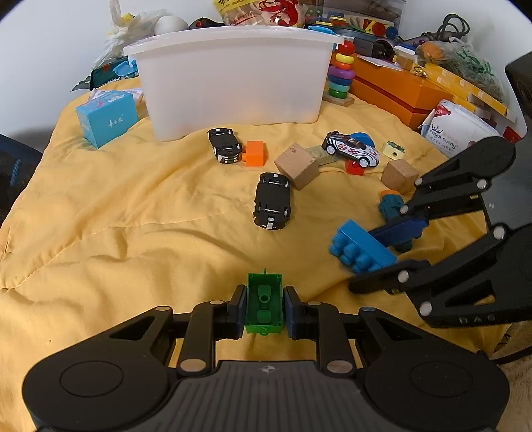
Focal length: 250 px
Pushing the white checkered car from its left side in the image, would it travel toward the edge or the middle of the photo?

the edge

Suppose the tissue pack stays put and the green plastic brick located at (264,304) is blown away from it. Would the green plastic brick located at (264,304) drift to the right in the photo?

no

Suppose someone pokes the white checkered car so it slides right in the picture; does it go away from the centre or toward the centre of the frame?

away from the centre

